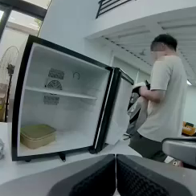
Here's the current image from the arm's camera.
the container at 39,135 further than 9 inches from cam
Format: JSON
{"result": true}
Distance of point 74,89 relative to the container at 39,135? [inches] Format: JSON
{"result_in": 13.3}
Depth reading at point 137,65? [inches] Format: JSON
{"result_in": 180.3}
